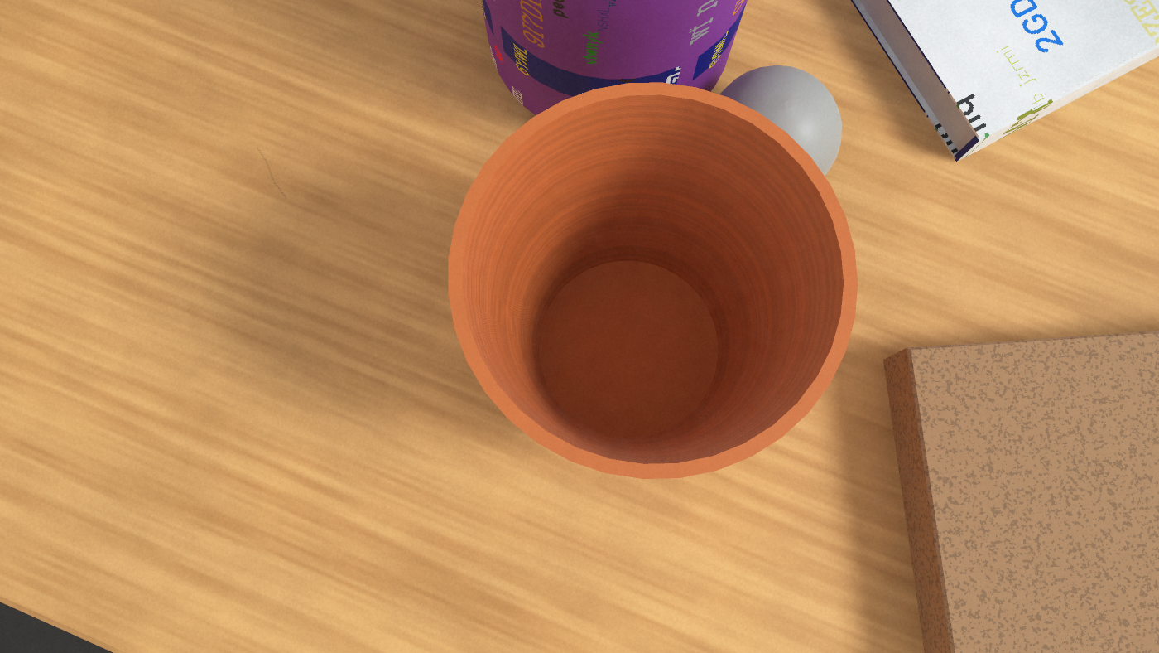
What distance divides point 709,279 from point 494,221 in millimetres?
83

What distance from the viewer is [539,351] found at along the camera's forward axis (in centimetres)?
27.5

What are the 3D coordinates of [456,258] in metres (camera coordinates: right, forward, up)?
(-0.026, 0.191, 0.014)

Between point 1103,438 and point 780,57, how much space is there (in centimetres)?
15.2

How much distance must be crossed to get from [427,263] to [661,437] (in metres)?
0.093

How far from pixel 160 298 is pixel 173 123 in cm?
5.8

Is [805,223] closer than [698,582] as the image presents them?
Yes

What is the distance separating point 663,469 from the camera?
0.183 metres

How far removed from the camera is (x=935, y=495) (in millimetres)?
249

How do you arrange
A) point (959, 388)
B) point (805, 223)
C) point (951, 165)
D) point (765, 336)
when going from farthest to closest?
1. point (951, 165)
2. point (959, 388)
3. point (765, 336)
4. point (805, 223)

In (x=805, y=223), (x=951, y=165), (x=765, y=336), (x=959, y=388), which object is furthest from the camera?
(x=951, y=165)

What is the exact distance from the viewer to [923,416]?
254 mm

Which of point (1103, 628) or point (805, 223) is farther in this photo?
point (1103, 628)

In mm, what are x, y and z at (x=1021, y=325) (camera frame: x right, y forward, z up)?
(137, 282, 0)

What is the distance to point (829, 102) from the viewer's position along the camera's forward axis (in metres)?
0.259

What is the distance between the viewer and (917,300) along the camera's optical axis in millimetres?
283

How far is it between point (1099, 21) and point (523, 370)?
0.212 meters

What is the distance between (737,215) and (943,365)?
0.079 meters

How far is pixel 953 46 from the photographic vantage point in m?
0.281

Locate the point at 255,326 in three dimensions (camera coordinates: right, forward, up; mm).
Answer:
(-100, 280, 0)

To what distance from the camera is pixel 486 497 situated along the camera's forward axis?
0.270 metres

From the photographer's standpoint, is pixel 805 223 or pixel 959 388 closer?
pixel 805 223

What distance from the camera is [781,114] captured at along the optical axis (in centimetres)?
25.3
